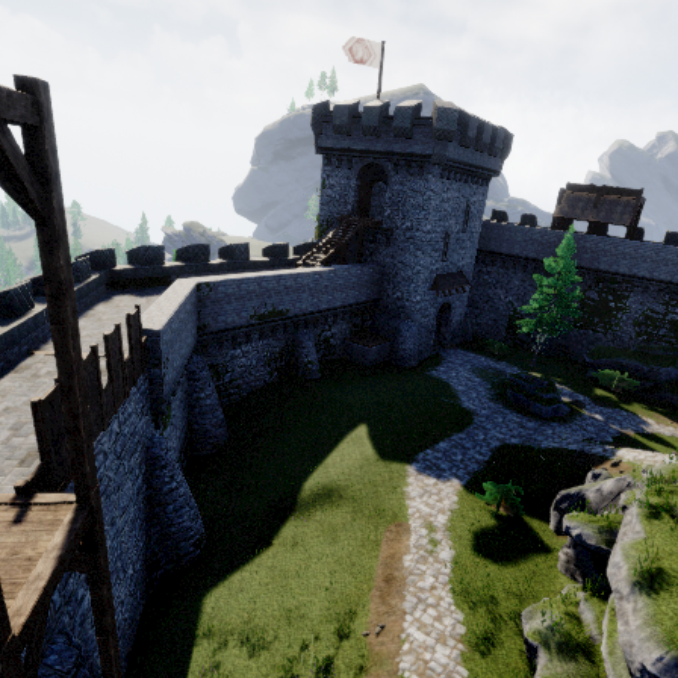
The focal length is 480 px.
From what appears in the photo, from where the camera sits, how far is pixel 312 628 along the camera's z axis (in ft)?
46.6

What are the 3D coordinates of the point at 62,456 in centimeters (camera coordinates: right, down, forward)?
(-545, 236, 975)

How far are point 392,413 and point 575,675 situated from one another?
16797 mm

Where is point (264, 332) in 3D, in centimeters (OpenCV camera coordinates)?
(-428, -28, 2870)

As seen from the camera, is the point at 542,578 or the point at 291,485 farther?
the point at 291,485

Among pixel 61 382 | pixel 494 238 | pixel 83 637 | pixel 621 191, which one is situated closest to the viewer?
pixel 61 382

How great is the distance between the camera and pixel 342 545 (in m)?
17.9

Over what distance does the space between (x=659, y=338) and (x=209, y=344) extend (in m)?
35.1

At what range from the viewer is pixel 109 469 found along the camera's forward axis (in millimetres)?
12747

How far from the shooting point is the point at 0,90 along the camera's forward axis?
18.2 ft

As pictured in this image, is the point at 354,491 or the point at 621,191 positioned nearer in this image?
the point at 354,491

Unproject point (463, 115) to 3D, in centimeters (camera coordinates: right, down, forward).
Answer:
(831, -1448, 3324)

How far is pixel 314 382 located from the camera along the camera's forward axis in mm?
30951

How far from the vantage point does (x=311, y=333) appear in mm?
31841

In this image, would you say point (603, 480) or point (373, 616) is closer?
point (373, 616)

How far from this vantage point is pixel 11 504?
7876 mm

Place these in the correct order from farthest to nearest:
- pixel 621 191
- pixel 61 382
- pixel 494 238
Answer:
pixel 494 238
pixel 621 191
pixel 61 382

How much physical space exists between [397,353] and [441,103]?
16.4 m

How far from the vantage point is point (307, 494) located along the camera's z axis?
21.0m

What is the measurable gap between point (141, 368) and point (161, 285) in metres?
12.4

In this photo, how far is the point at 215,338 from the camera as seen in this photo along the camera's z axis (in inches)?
1037

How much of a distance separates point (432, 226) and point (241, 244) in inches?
518

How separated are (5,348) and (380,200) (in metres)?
33.5
